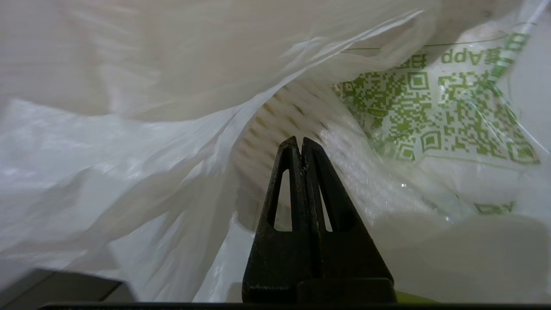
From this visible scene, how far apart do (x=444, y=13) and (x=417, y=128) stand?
7.1cm

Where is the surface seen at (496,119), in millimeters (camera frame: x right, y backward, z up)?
(128, -159, 21)

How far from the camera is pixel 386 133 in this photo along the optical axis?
189mm

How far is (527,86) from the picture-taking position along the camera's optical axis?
15.2 cm

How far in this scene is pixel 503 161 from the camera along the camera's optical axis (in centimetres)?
15.9

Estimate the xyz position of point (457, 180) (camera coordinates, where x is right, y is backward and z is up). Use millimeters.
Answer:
(115, -174, -15)

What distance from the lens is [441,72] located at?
175mm

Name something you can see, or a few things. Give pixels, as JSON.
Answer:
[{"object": "white bag", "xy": [129, 151]}, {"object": "white foam-net wrap", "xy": [279, 116]}]

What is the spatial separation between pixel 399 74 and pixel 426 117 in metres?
0.033

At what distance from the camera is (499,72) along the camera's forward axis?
0.522ft

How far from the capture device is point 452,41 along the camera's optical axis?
171 millimetres

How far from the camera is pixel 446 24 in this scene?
0.557ft

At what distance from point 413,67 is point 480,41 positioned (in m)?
0.039

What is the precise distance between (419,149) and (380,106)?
0.038 meters

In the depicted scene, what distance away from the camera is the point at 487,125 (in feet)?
0.527
